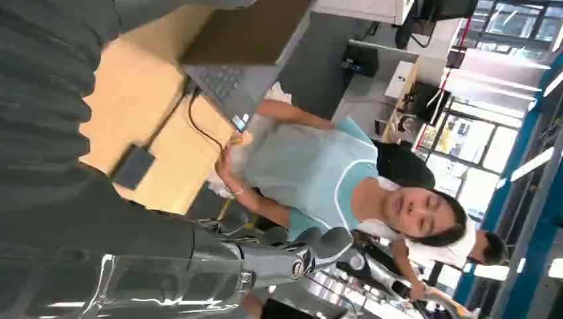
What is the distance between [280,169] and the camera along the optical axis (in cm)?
97.6

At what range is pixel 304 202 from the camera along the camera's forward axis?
92.6 centimetres

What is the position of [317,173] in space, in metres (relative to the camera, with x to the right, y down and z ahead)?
(0.114, 0.037, 0.922)

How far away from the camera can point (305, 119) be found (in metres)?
1.011

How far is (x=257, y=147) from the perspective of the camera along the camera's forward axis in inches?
40.57

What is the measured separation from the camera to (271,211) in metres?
0.964

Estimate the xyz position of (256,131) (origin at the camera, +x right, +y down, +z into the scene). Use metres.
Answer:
(-0.091, -0.108, 1.030)

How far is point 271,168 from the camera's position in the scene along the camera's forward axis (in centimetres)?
98.9

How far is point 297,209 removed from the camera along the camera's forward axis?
3.102 ft

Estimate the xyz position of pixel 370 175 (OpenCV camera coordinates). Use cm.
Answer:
(28.0, 4.3, 91.4)

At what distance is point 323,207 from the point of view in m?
0.917

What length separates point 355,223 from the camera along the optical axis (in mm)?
913
